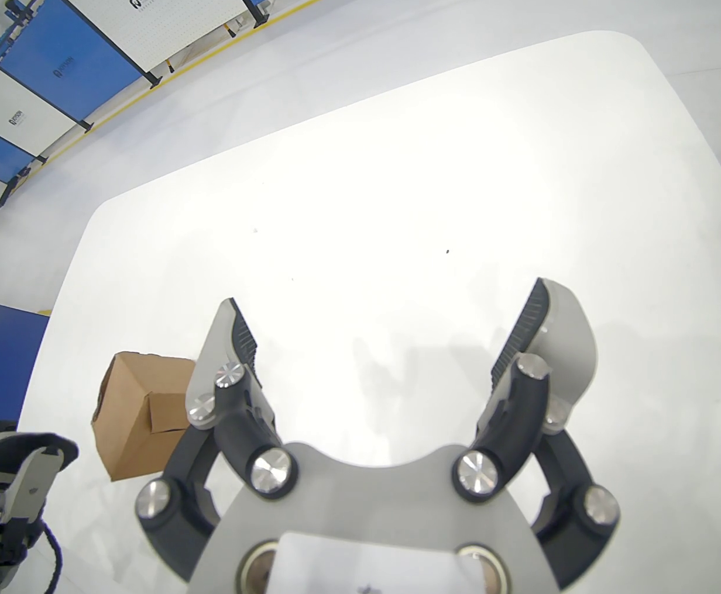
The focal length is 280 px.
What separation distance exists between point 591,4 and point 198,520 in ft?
6.706

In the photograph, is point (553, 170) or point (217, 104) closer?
point (553, 170)

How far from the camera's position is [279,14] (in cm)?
215.9

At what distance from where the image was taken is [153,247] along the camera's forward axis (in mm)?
462

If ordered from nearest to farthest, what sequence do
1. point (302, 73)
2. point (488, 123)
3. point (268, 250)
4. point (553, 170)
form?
1. point (553, 170)
2. point (488, 123)
3. point (268, 250)
4. point (302, 73)

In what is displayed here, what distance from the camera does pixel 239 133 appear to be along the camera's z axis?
177.3cm

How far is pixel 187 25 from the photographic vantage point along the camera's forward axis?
90.59 inches

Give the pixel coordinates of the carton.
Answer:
[134,406]

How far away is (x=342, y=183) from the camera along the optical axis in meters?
0.339

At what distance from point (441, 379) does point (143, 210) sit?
602 mm

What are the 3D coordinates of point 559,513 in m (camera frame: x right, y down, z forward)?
(0.050, 0.055, 0.067)

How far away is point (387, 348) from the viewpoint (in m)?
0.252

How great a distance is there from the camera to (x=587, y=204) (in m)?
0.221

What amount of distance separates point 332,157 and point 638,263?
334mm

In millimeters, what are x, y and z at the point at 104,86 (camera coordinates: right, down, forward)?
(-2873, -2343, 2848)

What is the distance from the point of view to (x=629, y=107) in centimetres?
22.8

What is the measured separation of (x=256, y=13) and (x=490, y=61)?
3.073 metres

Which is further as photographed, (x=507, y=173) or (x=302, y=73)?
(x=302, y=73)
